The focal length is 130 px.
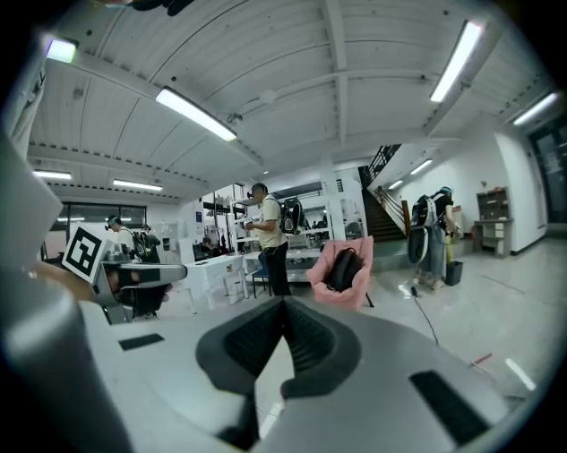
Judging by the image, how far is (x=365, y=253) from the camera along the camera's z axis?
1.324 metres

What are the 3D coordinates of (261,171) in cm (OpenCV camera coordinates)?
(-55.8, -137.1, 320.6)

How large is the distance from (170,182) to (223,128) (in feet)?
9.651

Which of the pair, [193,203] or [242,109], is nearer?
[242,109]

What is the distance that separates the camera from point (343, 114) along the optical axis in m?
1.603

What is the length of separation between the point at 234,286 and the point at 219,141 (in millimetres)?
2897

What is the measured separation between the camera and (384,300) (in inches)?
55.08

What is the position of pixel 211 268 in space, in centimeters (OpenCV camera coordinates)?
(-91.2, 52.8, 156.7)

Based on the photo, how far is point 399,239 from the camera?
372.3 cm

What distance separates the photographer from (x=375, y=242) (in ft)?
13.055

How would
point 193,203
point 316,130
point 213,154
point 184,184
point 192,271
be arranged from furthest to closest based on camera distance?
point 193,203 > point 184,184 > point 213,154 > point 316,130 > point 192,271

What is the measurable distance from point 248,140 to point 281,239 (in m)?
2.054

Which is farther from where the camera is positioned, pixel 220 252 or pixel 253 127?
pixel 220 252

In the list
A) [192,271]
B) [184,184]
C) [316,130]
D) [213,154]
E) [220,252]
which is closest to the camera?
[192,271]

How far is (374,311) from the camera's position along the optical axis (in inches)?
48.80

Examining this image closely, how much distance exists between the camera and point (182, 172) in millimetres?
2853

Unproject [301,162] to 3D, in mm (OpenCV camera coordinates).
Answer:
(409, -1479, 2933)

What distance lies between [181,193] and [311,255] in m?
4.804

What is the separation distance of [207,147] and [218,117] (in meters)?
0.843

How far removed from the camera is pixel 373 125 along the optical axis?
2.013m

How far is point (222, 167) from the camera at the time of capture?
3.183 metres

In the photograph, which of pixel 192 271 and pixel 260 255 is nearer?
pixel 192 271

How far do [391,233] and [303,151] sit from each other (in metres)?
4.054
